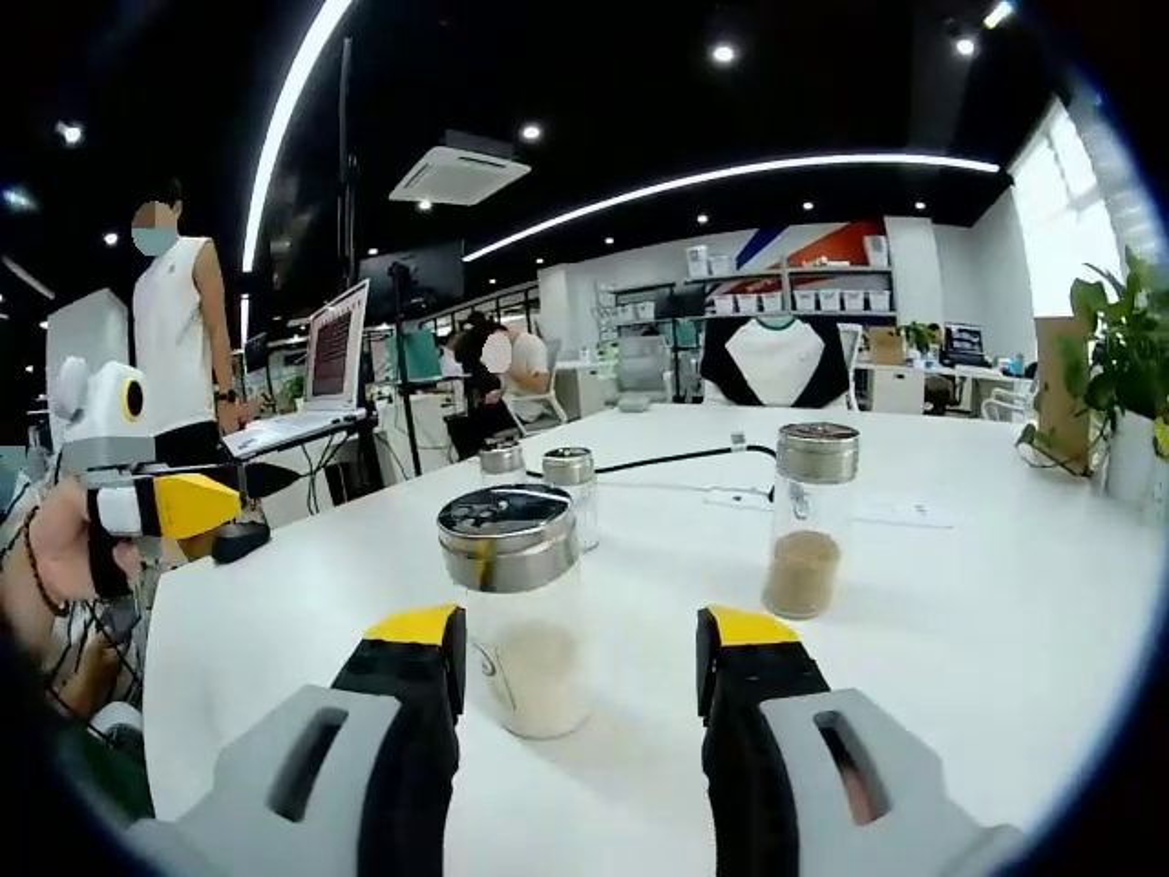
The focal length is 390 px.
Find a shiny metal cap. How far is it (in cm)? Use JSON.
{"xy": [505, 538], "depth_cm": 11.9}
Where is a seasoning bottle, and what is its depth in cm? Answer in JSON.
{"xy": [817, 455], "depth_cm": 18.4}
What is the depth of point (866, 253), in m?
3.171
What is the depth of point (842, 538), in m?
0.190
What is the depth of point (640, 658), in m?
0.199
